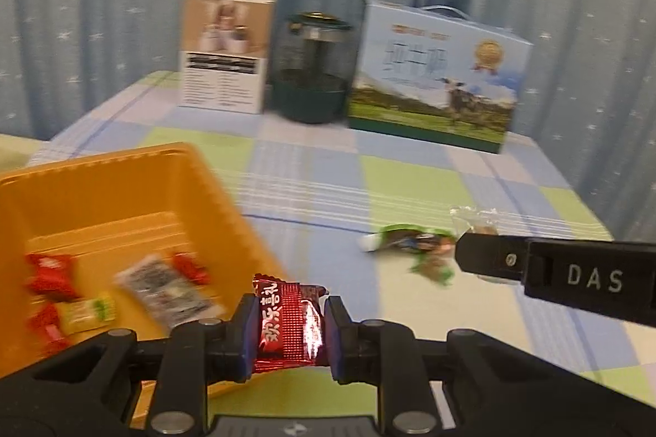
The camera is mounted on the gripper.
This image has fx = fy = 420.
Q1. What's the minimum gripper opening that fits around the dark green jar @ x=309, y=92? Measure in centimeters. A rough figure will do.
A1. 11 centimeters

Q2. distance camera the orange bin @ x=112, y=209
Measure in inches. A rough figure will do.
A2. 15 inches

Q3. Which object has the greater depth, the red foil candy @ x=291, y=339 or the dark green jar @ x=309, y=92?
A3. the dark green jar

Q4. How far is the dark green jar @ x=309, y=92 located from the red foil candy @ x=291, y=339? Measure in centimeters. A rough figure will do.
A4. 52 centimeters

